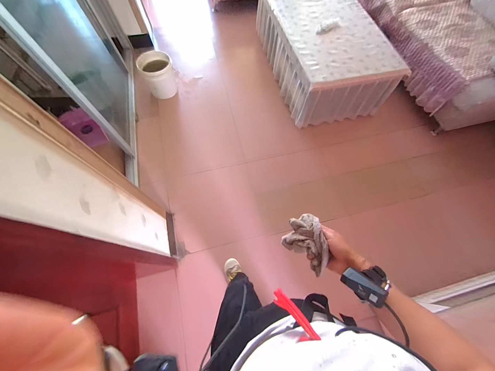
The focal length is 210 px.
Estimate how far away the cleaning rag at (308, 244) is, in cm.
48.0
